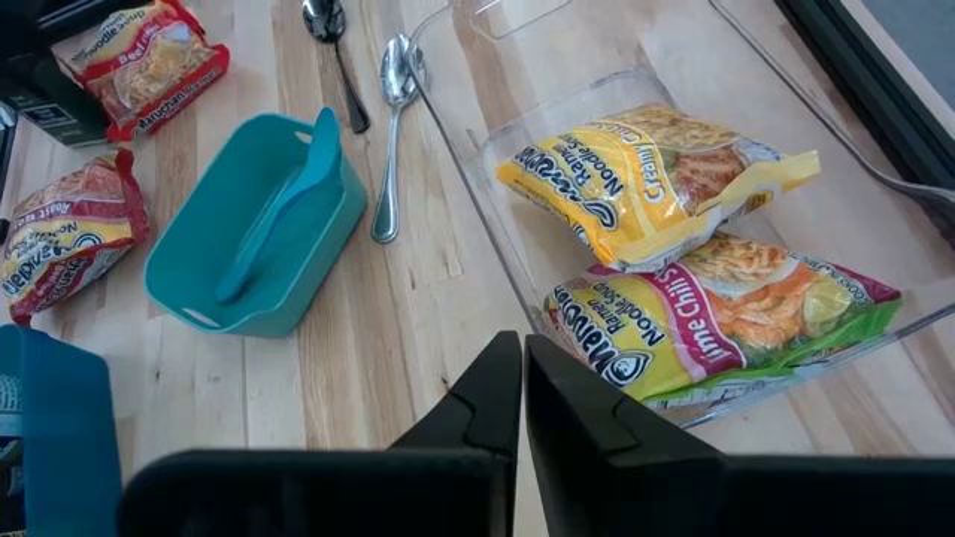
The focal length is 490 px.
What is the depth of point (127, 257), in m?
0.421
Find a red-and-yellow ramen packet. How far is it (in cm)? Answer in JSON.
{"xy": [78, 224], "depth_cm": 38.3}
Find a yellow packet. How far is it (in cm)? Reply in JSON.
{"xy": [651, 173], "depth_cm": 23.8}
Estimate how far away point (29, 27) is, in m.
0.409
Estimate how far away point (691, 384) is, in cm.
17.9
